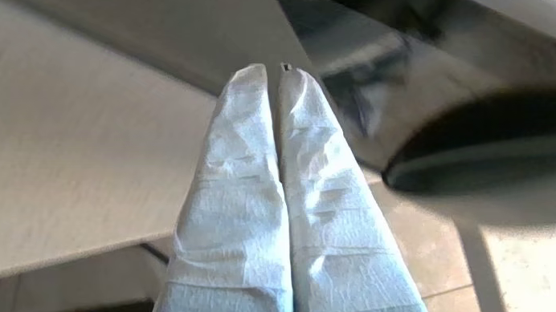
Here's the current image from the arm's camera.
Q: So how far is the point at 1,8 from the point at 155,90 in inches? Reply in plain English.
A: Measured in 3D, the distance from the point at 1,8 to the point at 155,90 is 5 inches.
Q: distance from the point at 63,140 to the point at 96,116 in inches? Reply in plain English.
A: The segment joining the point at 63,140 and the point at 96,116 has a length of 1 inch.
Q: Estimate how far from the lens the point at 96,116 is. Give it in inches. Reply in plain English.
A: The point at 96,116 has a depth from the camera of 14 inches.
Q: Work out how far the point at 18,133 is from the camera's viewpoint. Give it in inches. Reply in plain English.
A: The distance between the lens and the point at 18,133 is 14 inches.
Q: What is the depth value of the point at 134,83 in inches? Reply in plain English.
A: Looking through the camera, the point at 134,83 is about 15 inches away.
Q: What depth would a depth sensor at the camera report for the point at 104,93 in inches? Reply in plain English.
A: Along the camera's viewing axis, the point at 104,93 is 15 inches out.
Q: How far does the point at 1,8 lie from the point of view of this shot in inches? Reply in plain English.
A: Measured from the camera, the point at 1,8 is 14 inches away.
